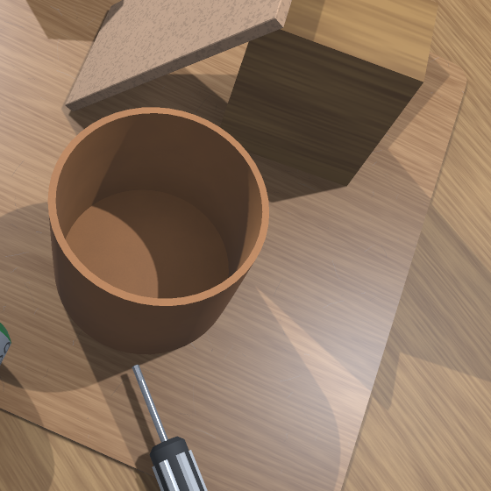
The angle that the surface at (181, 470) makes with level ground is 8°.
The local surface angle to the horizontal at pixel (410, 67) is 0°.
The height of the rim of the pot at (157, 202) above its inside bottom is 91 mm.
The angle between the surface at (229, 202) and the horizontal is 90°.
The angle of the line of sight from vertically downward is 26°.
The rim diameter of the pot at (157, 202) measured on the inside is 108 mm.
